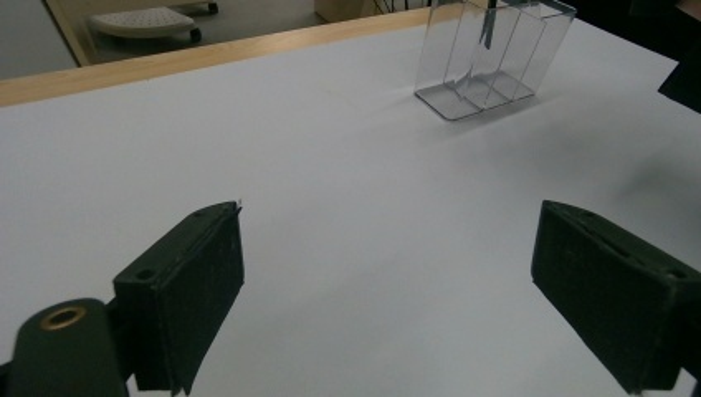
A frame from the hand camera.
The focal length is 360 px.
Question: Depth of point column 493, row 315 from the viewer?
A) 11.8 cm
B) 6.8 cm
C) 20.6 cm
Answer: C) 20.6 cm

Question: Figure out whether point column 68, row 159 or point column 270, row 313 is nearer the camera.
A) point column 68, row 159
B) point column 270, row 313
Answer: B) point column 270, row 313

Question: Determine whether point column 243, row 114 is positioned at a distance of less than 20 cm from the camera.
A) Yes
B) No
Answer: B) No

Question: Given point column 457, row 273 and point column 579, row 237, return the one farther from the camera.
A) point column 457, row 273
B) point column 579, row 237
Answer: A) point column 457, row 273

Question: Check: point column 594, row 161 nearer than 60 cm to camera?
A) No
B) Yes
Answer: B) Yes

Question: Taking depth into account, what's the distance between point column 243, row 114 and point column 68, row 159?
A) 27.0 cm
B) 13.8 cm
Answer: B) 13.8 cm

